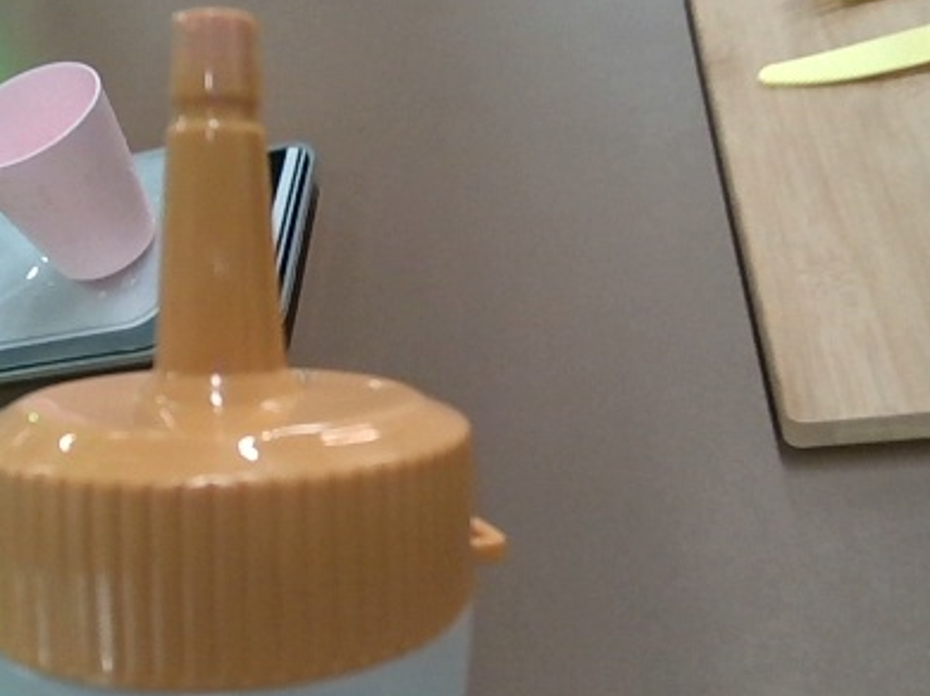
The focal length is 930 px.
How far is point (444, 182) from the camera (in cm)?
48.2
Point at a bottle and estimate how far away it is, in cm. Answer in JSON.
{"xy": [225, 542], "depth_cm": 7.6}
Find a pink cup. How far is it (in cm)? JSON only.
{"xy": [63, 201], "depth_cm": 41.2}
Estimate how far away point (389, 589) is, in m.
0.08
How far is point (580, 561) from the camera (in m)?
0.33
